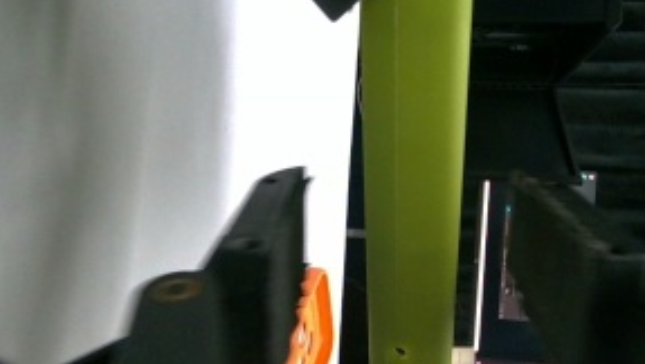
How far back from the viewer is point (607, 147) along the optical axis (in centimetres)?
174.5

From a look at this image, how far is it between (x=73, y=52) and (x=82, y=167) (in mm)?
28

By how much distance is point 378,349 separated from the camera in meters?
0.094

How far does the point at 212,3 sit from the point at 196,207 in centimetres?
7.6

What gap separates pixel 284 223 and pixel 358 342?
1.691 meters

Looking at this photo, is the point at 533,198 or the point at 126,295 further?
the point at 126,295

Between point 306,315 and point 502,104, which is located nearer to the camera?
point 306,315

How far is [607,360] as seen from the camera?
0.073 m

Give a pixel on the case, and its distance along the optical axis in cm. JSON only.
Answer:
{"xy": [412, 178], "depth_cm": 8.2}

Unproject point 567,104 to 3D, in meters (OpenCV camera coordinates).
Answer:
(0.924, -0.292, 1.765)

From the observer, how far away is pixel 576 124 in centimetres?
176.1

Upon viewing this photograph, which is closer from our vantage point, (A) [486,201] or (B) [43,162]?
(B) [43,162]

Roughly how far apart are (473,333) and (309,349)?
129.5cm

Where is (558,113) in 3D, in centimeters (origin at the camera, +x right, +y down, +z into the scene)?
(79.8, -23.1, 158.6)

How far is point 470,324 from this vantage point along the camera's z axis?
148.1cm

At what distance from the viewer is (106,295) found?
0.456ft

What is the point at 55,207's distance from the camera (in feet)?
0.392

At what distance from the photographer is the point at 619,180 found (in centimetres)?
174.3
